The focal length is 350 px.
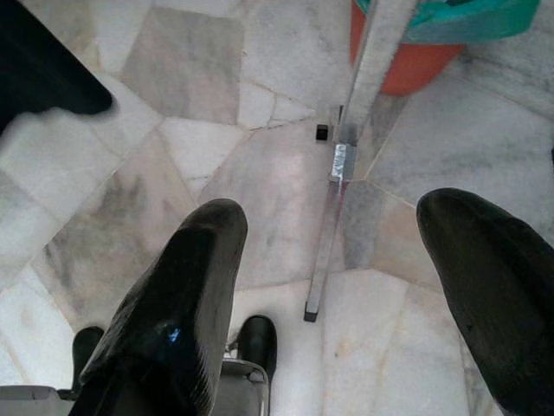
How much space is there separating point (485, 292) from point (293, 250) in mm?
600

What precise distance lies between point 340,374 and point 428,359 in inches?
6.21

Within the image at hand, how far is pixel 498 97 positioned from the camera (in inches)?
27.40

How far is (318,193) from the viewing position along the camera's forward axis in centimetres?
68.3

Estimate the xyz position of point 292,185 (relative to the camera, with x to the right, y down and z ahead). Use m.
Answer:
(0.028, -0.039, 0.691)

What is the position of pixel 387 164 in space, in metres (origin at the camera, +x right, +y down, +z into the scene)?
(0.213, -0.079, 0.682)

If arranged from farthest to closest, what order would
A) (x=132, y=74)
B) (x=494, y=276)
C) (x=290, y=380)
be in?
1. (x=132, y=74)
2. (x=290, y=380)
3. (x=494, y=276)

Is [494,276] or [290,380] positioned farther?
[290,380]

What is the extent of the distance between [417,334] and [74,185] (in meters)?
0.736

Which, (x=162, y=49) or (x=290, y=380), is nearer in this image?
(x=290, y=380)

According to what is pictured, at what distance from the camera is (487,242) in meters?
0.071

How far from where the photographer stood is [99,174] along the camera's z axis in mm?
726

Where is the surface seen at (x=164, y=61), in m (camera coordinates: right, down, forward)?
(-0.249, -0.316, 0.767)

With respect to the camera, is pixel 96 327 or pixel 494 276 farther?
pixel 96 327

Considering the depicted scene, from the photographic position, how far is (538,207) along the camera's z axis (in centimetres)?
65.8

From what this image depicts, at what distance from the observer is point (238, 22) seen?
2.507 feet

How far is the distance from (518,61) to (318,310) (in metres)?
0.639

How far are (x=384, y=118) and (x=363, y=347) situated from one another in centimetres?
44.0

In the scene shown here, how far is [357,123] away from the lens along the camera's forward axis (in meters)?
0.282

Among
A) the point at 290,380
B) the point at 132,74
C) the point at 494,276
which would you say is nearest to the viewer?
the point at 494,276

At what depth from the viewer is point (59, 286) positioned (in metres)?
0.685

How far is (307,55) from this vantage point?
73.5 centimetres

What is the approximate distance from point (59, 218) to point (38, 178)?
104mm
